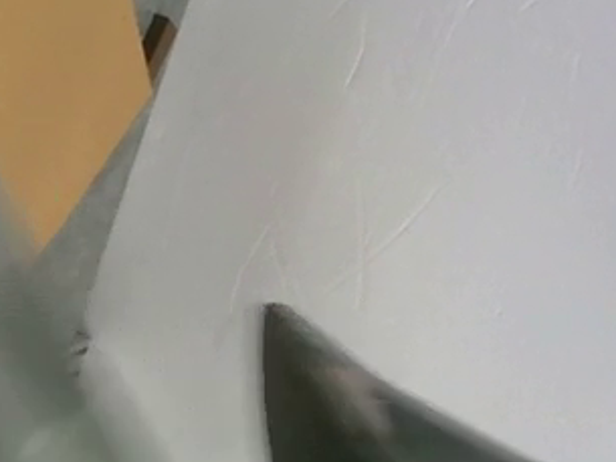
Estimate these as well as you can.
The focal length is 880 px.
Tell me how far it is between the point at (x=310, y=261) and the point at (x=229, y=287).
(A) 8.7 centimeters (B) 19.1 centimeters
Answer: (A) 8.7 centimeters
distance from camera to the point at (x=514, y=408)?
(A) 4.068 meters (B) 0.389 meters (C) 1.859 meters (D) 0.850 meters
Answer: (D) 0.850 meters
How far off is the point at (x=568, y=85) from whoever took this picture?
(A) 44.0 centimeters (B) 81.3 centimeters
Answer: (B) 81.3 centimeters
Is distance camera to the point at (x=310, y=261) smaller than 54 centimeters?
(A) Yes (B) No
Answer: (B) No
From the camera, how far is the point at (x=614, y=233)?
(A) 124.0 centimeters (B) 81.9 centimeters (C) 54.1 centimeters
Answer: (B) 81.9 centimeters
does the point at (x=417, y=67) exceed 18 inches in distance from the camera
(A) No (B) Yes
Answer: (B) Yes
